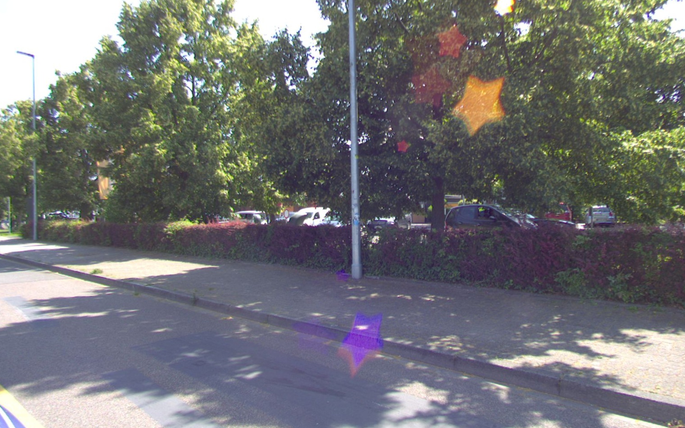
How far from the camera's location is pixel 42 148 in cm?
2493

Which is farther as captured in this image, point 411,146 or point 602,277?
point 411,146

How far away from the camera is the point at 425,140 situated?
367 inches

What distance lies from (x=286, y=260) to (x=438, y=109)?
523 centimetres

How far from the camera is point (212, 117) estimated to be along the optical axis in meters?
19.4

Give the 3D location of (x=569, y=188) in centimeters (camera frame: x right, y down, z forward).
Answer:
(384, -42, 738)

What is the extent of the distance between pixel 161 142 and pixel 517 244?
45.1ft

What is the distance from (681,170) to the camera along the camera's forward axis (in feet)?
26.8

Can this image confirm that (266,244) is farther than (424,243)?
Yes

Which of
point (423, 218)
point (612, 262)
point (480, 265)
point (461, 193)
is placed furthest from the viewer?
point (423, 218)

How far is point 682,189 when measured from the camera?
8.26 meters

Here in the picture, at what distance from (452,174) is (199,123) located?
1110cm

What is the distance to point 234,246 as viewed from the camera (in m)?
12.5

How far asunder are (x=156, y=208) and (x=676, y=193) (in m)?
19.5

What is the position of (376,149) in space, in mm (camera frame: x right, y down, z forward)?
(792, -1457, 10327)

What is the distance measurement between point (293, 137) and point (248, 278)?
3309 mm

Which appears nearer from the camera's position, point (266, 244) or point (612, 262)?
point (612, 262)

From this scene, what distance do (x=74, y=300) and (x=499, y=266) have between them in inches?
304

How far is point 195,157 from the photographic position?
16.6 m

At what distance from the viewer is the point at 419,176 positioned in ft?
29.8

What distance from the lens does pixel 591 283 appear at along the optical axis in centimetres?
647

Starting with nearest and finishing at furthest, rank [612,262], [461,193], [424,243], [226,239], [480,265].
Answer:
[612,262], [480,265], [424,243], [461,193], [226,239]

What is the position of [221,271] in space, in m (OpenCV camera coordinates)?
(-2.84, 1.33, 10.82)
